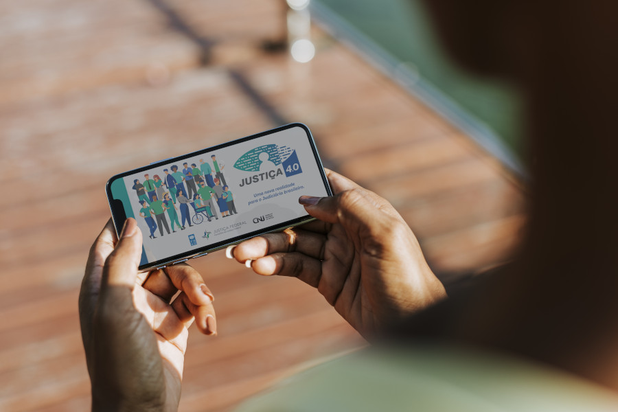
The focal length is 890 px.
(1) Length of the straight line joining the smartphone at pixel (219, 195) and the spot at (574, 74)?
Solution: Approximately 327 mm.
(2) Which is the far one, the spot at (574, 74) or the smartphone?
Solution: Looks like the smartphone.
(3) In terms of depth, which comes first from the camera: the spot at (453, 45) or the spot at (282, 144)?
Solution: Going with the spot at (453, 45).
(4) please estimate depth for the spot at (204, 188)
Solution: 591 mm from the camera.
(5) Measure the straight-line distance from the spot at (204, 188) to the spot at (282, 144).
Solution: I'd say 60 mm.
